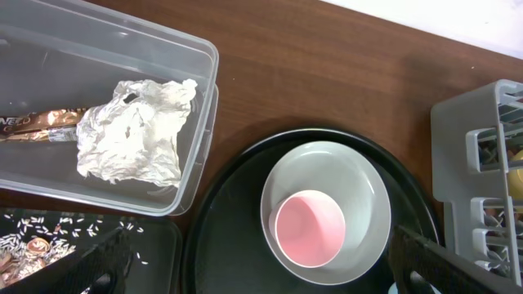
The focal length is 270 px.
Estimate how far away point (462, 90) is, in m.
0.489
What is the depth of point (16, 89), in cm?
32.0
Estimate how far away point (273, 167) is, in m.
0.357
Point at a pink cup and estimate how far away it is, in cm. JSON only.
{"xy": [306, 219], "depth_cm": 35.7}
